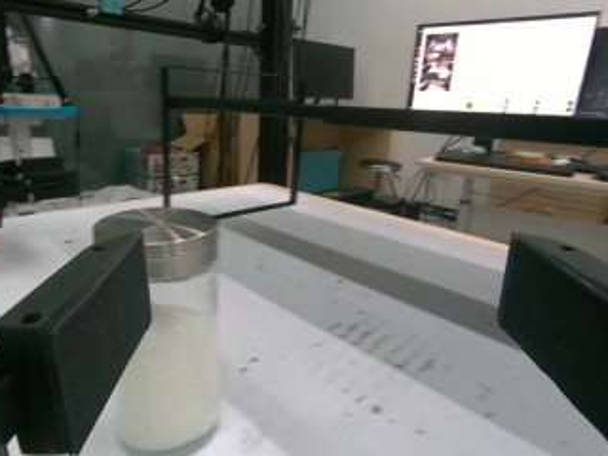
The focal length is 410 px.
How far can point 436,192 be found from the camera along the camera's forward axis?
123.90 inches

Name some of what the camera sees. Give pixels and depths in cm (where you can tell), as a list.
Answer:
- monitor (506, 65): 155.1 cm
- jar (168, 371)

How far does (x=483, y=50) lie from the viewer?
159.0 centimetres

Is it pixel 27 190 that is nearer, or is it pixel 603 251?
pixel 27 190

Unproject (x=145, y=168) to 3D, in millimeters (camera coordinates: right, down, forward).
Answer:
(-1303, -491, 3334)

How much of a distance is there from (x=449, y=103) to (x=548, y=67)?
0.352 meters

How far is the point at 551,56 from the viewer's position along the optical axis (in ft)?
4.786

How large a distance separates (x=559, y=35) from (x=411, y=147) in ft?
5.913

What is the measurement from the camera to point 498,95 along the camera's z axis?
158.6cm

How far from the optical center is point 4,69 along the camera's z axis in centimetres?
151.2

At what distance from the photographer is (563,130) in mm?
171

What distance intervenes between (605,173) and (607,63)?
48.1 cm

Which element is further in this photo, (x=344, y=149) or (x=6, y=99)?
(x=344, y=149)

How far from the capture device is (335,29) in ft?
11.861

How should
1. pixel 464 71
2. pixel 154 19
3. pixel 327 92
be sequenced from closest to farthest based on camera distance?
pixel 154 19, pixel 464 71, pixel 327 92

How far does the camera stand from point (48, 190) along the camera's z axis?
463 mm

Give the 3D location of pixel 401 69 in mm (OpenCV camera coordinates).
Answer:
(760, -1239, 3261)

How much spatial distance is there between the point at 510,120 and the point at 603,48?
1.750 meters
